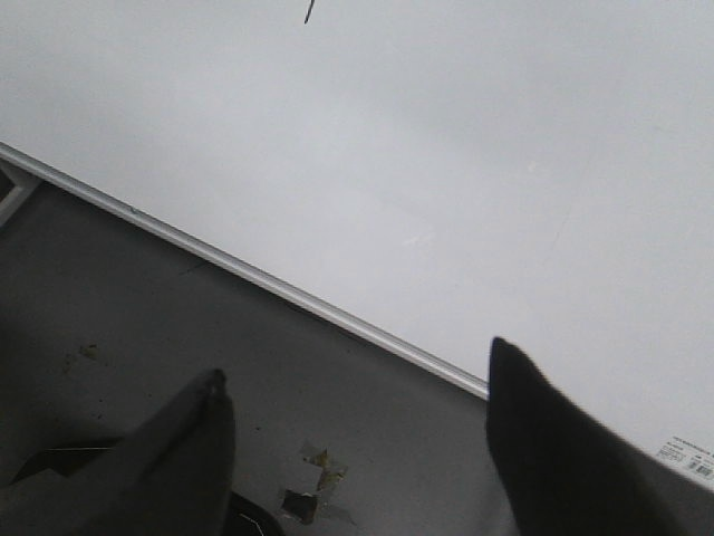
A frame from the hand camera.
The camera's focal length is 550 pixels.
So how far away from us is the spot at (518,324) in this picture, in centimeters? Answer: I'd estimate 43.8 cm.
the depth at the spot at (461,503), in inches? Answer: It's 42.8 in away.
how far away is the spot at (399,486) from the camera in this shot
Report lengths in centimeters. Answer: About 109.2 cm.
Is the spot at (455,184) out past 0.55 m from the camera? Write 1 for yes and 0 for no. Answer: 0
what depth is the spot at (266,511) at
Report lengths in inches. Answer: The spot at (266,511) sits about 41.5 in away.
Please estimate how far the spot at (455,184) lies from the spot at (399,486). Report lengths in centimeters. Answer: I'd say 85.8 cm.
